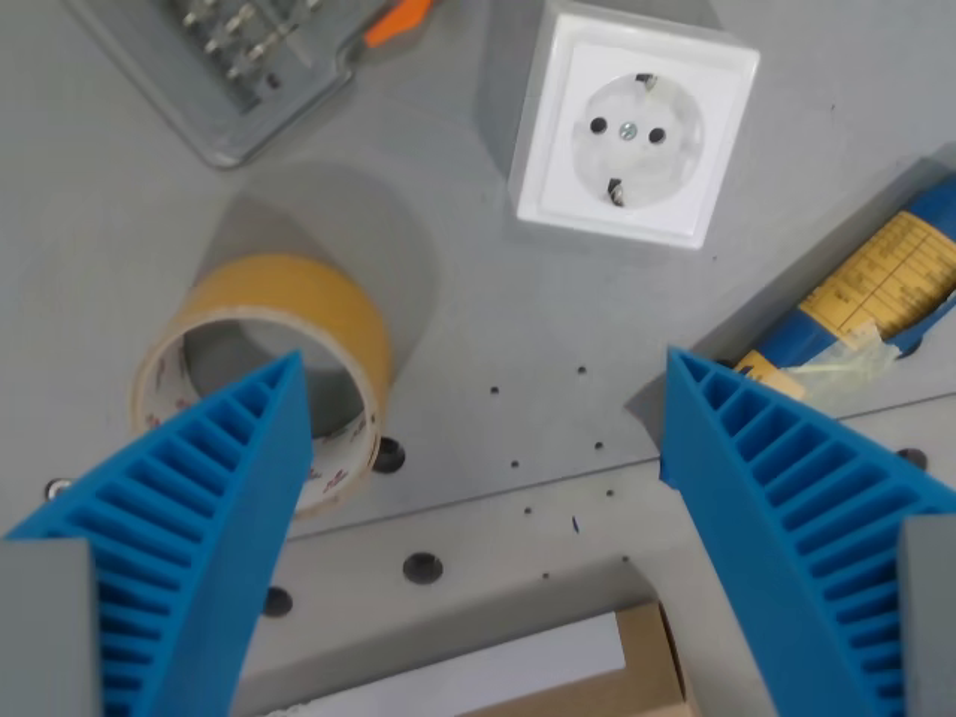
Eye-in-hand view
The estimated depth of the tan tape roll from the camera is 31 cm.
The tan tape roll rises 5 cm from the work surface.
